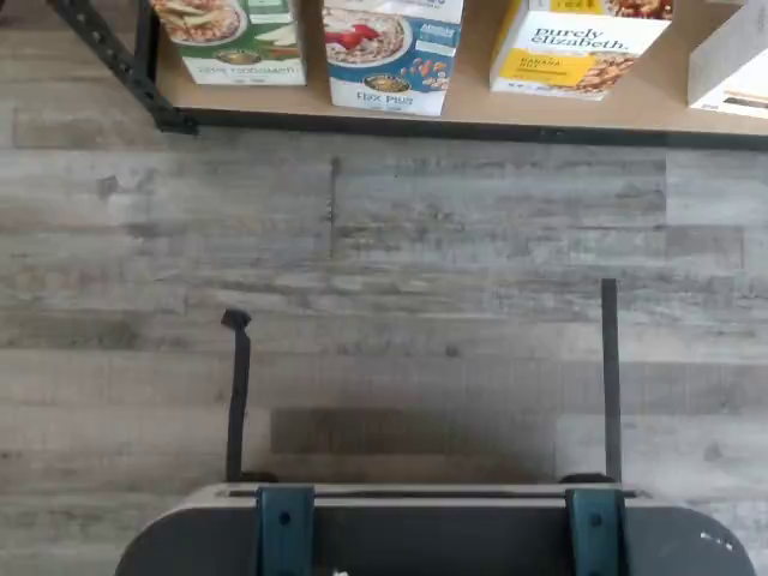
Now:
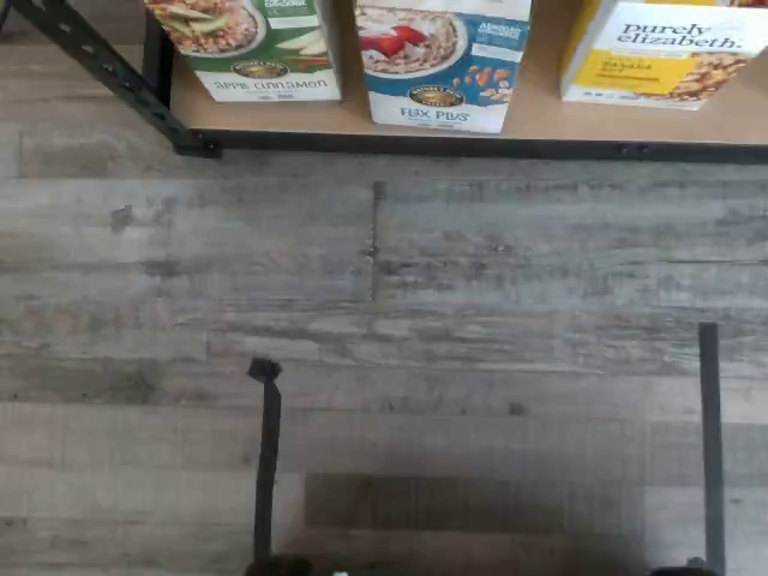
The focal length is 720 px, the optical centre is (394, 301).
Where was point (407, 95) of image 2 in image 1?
[362, 81]
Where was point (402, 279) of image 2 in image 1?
[356, 241]
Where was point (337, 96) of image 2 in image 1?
[302, 81]
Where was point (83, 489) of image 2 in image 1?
[73, 424]
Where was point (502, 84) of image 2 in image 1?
[440, 74]
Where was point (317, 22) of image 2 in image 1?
[290, 19]
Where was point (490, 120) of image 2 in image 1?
[431, 105]
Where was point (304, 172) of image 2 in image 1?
[270, 148]
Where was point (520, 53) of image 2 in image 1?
[454, 49]
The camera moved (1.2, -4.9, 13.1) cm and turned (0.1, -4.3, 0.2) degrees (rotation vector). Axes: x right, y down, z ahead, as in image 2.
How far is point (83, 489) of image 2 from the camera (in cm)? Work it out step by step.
Match in image 1: (73, 424)
Lens distortion: small
Without the rotation = (73, 424) rotated by (-0.1, 4.3, -0.2) degrees = (136, 423)
Parallax in y = 423 - 489 = -66 px
Pixels from centre = 423 - 301 = 122 px
Depth = (focal length * move down - pixels from centre * move ahead) / parallax = (720 * (-4.9) - 122 * 13.1) / (-66) = (-3528 - 1598.2) / (-66) = -5126.2 / (-66) = 77.7 cm
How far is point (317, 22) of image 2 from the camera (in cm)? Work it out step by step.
Match in image 1: (290, 19)
Lens distortion: small
Without the rotation = (290, 19) rotated by (-0.1, 4.3, -0.2) degrees = (344, 23)
Parallax in x = 344 - 317 = 27 px
Pixels from centre = 344 - 394 = -50 px
Depth = (focal length * move right - pixels from centre * move ahead) / parallax = (720 * 1.2 - (-50) * 13.1) / 27 = (864 - (-655)) / 27 = 1519 / 27 = 56.3 cm
